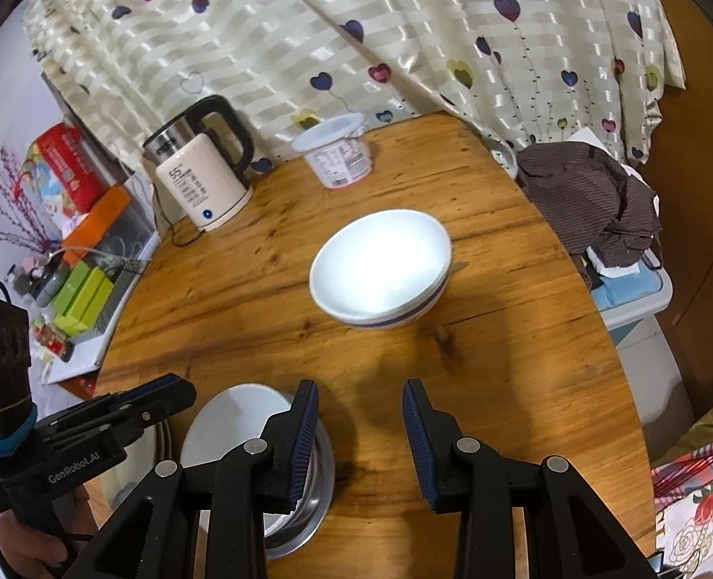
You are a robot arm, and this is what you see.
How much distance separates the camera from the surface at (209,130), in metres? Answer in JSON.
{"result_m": 0.474}

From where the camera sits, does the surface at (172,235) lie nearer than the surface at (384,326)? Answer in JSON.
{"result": false}

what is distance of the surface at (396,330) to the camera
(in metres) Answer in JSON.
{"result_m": 0.252}

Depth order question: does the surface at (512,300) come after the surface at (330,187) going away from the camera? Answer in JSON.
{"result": false}

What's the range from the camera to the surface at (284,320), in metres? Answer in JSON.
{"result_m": 0.310}

